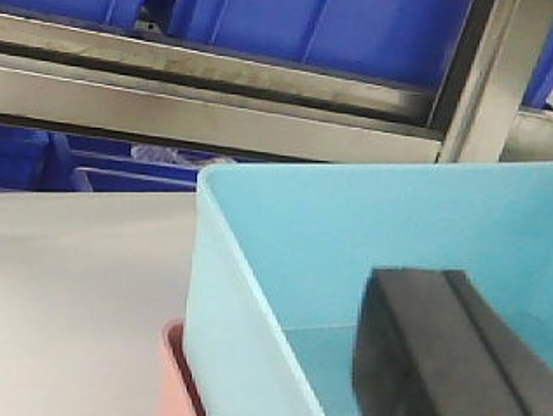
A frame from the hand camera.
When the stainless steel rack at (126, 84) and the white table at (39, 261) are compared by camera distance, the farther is the stainless steel rack.
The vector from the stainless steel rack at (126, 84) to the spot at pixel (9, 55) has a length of 107mm.
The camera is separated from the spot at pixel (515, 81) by 775mm.
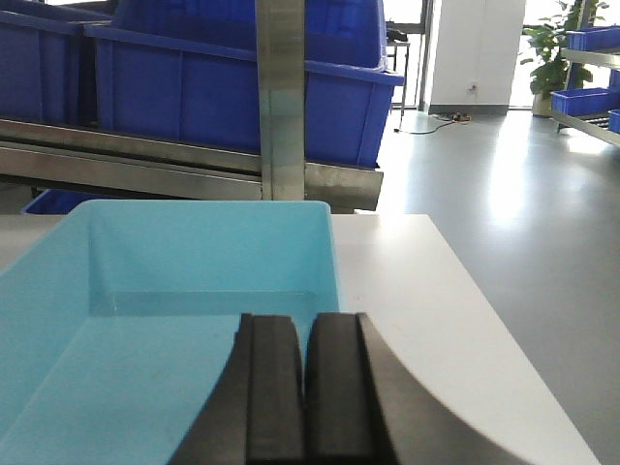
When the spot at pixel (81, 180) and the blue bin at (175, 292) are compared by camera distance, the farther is the spot at pixel (81, 180).
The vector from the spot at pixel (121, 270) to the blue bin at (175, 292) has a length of 60mm.
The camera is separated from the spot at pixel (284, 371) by 91mm.
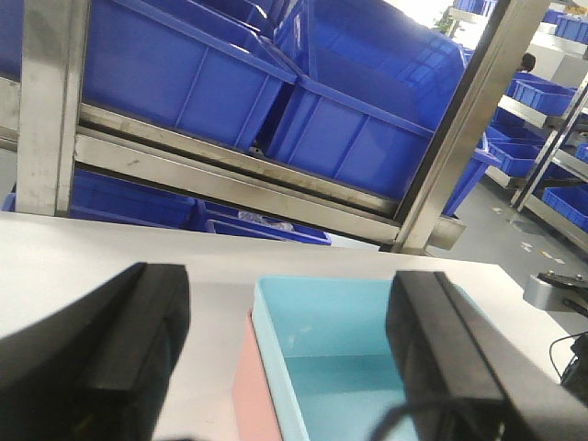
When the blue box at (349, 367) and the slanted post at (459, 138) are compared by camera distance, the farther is the slanted post.
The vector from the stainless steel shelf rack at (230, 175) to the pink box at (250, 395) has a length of 412mm.
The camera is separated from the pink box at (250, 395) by 418mm.
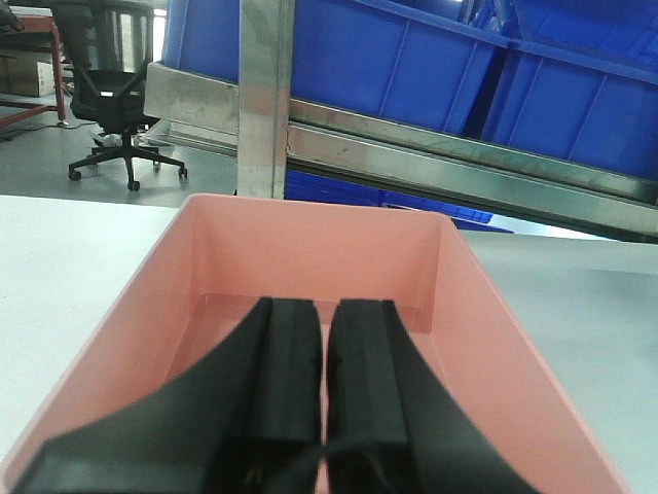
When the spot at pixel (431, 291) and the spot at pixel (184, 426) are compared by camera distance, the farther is the spot at pixel (431, 291).
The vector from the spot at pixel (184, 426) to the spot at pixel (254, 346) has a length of 27mm.
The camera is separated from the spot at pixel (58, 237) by 566mm.
